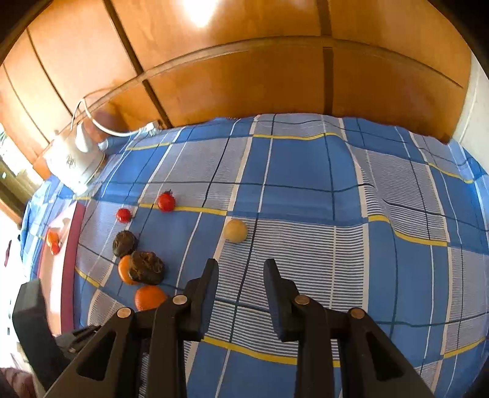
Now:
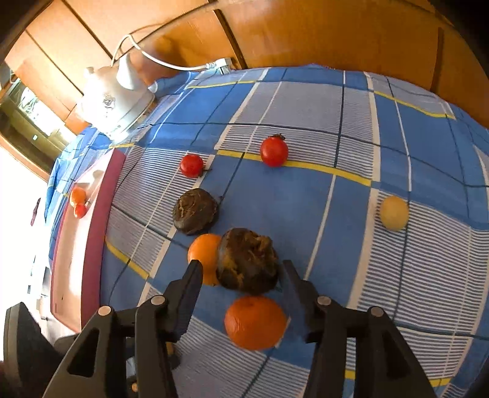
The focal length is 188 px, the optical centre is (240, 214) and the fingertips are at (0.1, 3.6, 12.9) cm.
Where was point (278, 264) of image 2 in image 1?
[163, 269]
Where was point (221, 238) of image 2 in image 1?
[131, 256]
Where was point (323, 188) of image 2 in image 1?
[193, 222]
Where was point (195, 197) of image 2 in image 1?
[123, 235]
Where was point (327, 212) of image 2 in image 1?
[192, 237]
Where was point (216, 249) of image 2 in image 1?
[128, 262]
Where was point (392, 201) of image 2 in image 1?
[231, 223]
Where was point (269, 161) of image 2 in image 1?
[163, 209]
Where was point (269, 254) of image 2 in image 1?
[155, 262]
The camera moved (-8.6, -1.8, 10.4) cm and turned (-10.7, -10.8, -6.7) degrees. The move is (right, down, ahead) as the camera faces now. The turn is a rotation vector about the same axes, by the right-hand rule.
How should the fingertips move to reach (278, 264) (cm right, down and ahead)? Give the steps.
Same point in image 1: (163, 269)
Lens distortion: too large to triangulate
Depth by eye ≈ 11.9 cm
Right of the camera ≈ 2.5 cm
Down from the camera ≈ 3.3 cm
From the fingertips = (right, down, depth) − fingertips = (2.5, 3.3, 11.9) − (0.1, 3.6, 12.9) = (2.4, -0.3, -1.0) cm
Would the fingertips close on that exact spot? maybe
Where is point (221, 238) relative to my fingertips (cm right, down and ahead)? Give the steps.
Same point in image 1: (131, 256)
Lens distortion: too large to triangulate
Depth by eye ≈ 12.5 cm
Right of the camera = (x − centre x) × depth / focal length = (221 − 240) × 12.5 / 188 = -1.3 cm
Down from the camera = (y − centre y) × depth / focal length = (238 − 214) × 12.5 / 188 = 1.6 cm
From the fingertips = (right, down, depth) − fingertips = (-1.3, 1.6, 12.5) − (0.1, 3.6, 12.9) = (-1.4, -2.0, -0.4) cm
Would the fingertips close on that exact spot? no
